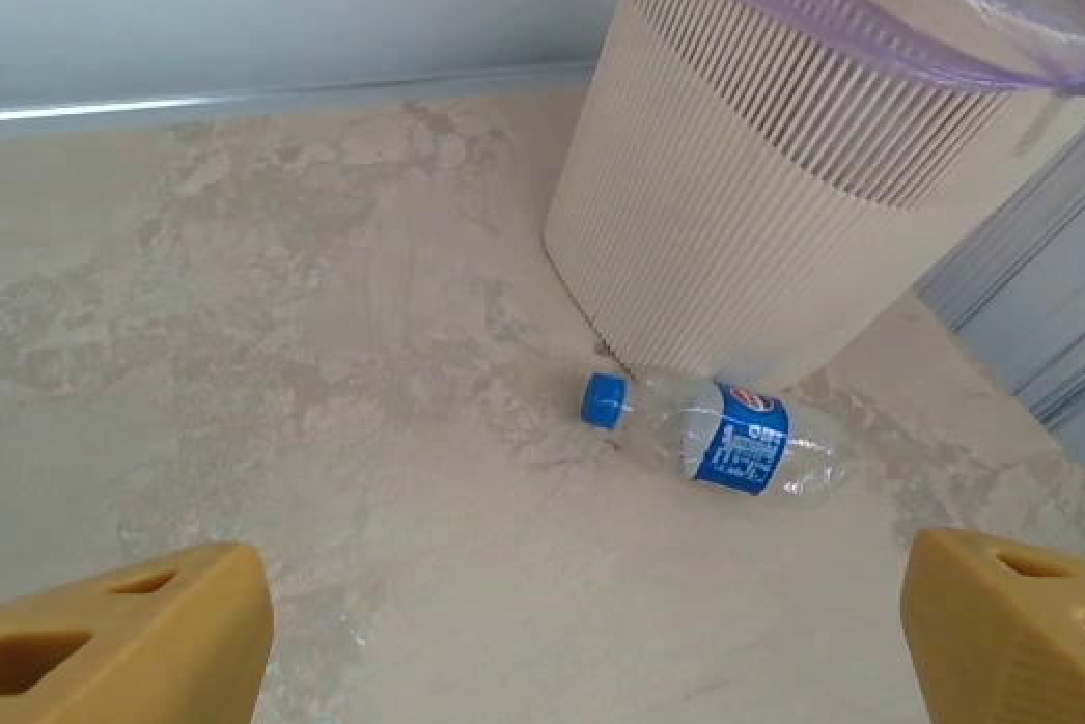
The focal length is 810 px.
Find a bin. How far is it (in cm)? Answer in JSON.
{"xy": [789, 177], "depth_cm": 38.9}
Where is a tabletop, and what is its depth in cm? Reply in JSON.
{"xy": [229, 322], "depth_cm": 45.3}
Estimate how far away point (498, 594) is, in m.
0.399
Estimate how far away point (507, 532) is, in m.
0.423
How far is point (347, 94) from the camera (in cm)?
63.5
